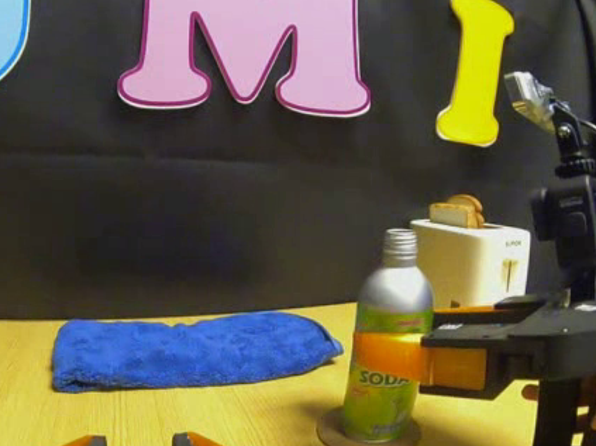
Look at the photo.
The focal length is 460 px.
depth of the blue towel at <192, 349>: 476 mm
est. distance the spot at pixel <267, 201> to the spot at pixel <152, 346>: 280 mm
closer to camera (the spot at pixel <267, 201> vs the spot at pixel <331, 421>): the spot at pixel <331, 421>
the spot at pixel <152, 346> range from camera: 473 mm
the spot at pixel <437, 138> behind the spot at pixel <162, 427> (depth): 397 mm
the spot at pixel <176, 192> depth from viewpoint: 572 mm
range to the spot at pixel <302, 313>: 705 mm
